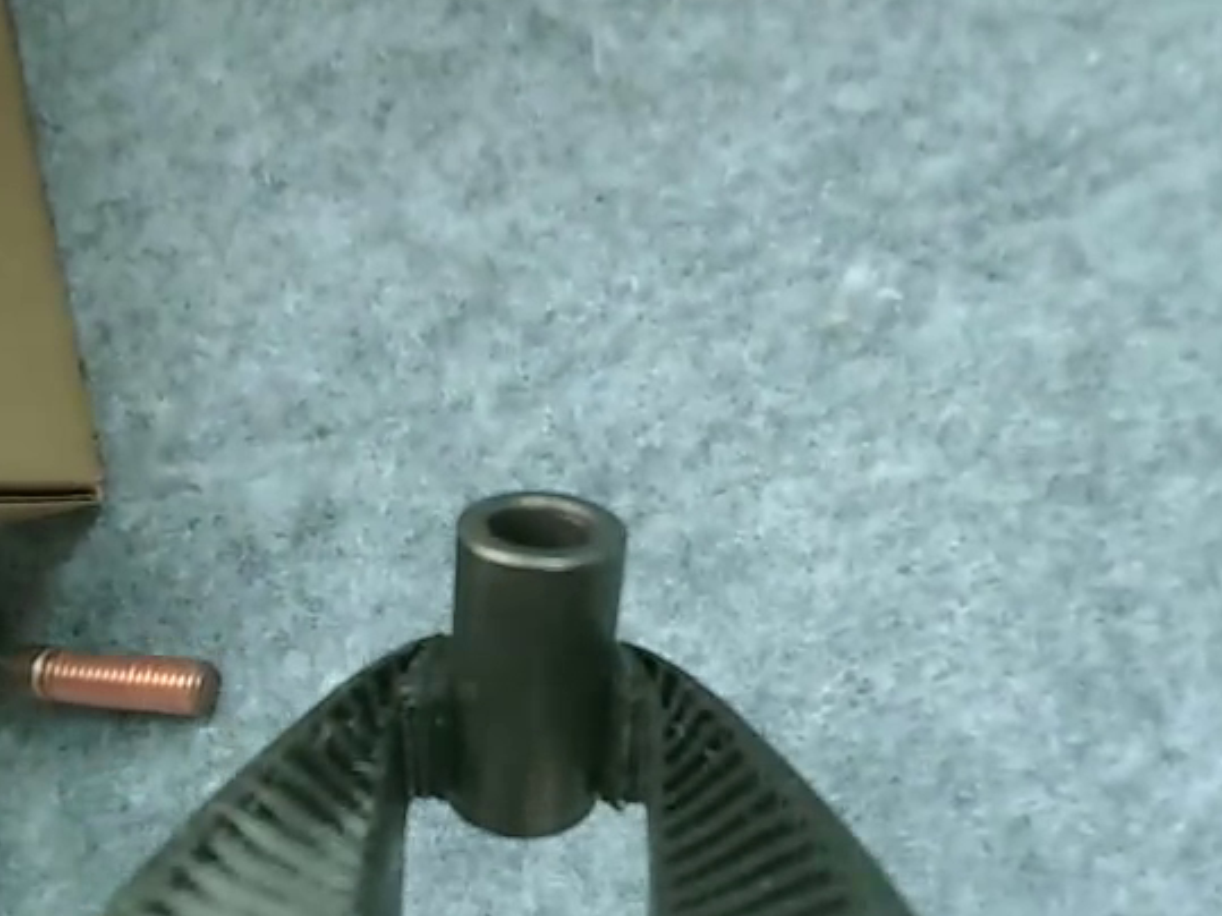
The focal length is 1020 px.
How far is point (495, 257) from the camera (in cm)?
16.9
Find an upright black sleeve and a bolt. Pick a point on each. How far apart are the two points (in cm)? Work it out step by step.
Upright black sleeve: pixel (529, 613), depth ~ 10.2 cm
Bolt: pixel (121, 681), depth ~ 17.5 cm
Offset in the image plane ~ 7.7 cm
Depth offset = 17.5 - 10.2 = 7.3 cm
Distance = sqrt(offset in the image plane**2 + depth offset**2) = sqrt(7.7**2 + 7.3**2) = 10.6 cm
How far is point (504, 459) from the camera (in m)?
0.17
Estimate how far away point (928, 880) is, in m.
0.15
